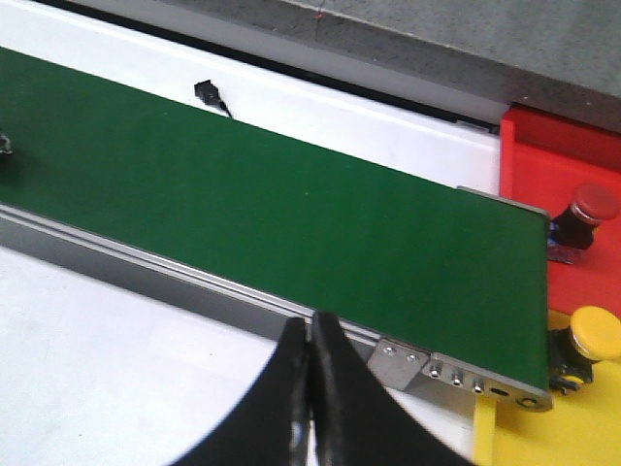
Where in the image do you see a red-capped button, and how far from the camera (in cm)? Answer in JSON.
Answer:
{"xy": [590, 212], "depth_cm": 39.1}

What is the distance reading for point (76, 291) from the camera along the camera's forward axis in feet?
1.232

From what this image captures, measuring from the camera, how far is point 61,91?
0.405 meters

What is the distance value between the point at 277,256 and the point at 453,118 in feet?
1.064

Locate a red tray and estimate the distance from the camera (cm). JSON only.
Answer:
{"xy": [543, 156], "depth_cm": 53.4}

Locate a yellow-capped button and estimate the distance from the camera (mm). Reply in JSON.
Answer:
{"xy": [592, 335], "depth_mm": 319}

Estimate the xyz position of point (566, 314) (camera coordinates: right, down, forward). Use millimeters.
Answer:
(204, 73, 381)

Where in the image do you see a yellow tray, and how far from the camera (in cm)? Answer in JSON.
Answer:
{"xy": [543, 438], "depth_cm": 34.7}

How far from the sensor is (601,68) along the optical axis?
0.489m

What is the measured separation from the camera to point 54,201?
33.8 centimetres

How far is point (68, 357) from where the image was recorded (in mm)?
345

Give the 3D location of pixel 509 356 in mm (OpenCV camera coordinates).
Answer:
(130, 87, 310)

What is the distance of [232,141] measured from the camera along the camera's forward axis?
0.394 metres

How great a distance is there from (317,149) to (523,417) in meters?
0.257

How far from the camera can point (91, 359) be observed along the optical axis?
346 mm

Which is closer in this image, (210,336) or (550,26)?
(210,336)

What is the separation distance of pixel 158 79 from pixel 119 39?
88 millimetres

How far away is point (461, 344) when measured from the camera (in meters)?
0.312

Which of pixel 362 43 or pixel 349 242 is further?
pixel 362 43

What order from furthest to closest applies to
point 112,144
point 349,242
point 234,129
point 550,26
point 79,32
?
point 79,32 → point 550,26 → point 234,129 → point 112,144 → point 349,242

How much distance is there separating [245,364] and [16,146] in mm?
238
